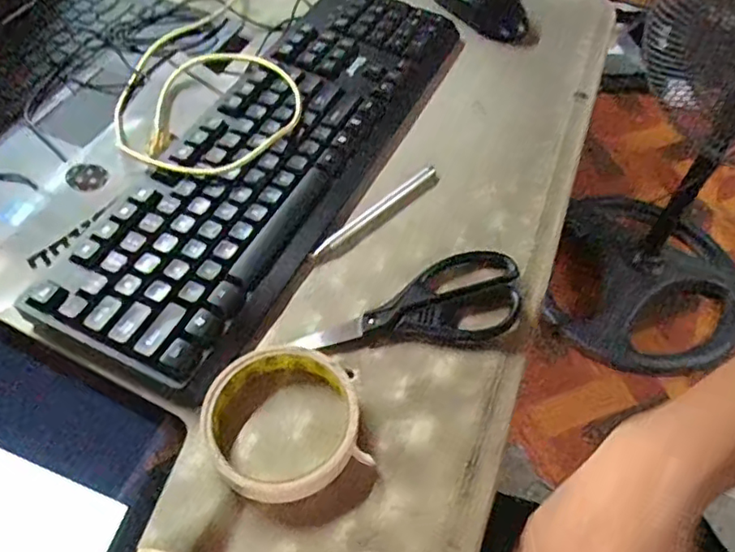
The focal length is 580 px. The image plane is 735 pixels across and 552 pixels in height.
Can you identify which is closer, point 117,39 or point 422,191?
point 422,191

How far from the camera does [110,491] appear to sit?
0.267 metres

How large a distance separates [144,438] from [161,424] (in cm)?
1.1

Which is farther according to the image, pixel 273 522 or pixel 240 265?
pixel 240 265

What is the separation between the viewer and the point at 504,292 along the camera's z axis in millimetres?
389

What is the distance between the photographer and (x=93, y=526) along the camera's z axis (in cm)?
25.7

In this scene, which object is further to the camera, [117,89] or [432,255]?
[117,89]

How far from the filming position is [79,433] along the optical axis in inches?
10.46

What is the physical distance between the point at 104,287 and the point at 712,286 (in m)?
1.397

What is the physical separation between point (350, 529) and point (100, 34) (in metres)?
0.507

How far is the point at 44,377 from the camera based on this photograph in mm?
264

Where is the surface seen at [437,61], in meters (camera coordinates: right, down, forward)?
(0.065, -0.200, 0.542)

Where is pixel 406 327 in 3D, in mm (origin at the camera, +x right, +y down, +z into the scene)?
(26, 33, 378)

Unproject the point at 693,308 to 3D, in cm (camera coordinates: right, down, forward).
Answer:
(78.0, 7.9, 139.5)

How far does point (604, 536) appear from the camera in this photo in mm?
290

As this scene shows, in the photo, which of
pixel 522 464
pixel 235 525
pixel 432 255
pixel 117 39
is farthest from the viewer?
pixel 522 464

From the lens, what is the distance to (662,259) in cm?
134.2

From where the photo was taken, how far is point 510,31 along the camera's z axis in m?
0.598

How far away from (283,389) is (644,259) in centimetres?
121.2

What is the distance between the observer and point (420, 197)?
0.458m

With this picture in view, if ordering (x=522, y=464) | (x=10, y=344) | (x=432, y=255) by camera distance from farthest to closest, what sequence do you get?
(x=522, y=464), (x=432, y=255), (x=10, y=344)

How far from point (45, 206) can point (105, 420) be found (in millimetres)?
226

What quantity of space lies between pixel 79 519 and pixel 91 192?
10.37 inches
